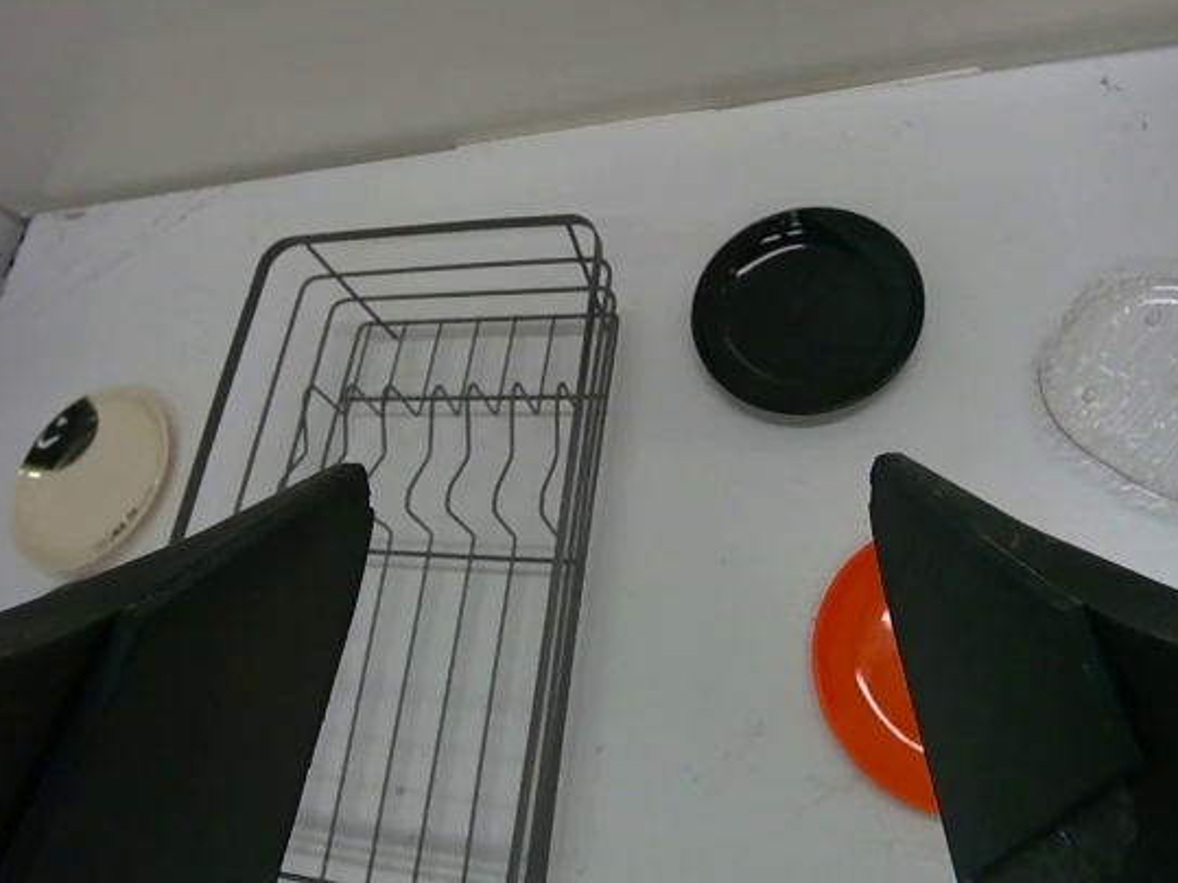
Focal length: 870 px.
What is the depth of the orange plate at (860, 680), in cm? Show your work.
Real size ≈ 11.0 cm
Edge pixels: (835, 578), (887, 790)
Size in the image = sqrt((887 - 835)^2 + (790 - 578)^2) = 218 px
Depth = focal length * real size / size in the image = 870 * 11.0 / 218 = 43.9 cm
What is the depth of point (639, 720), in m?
0.497
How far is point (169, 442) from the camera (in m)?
0.683
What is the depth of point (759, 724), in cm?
47.8
